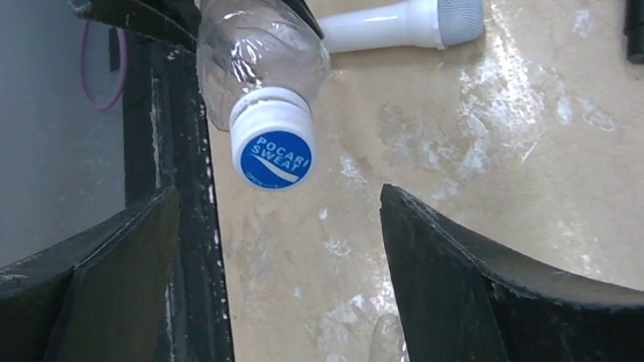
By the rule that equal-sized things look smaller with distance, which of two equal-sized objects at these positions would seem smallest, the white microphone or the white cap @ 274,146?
the white microphone
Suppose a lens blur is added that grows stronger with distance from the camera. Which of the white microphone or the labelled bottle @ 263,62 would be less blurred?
the labelled bottle
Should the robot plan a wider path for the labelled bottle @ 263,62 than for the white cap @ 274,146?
yes
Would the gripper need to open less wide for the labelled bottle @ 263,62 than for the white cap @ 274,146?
no
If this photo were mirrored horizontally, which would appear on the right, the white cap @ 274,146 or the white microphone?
the white cap
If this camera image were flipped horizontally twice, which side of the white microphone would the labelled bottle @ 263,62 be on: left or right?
left
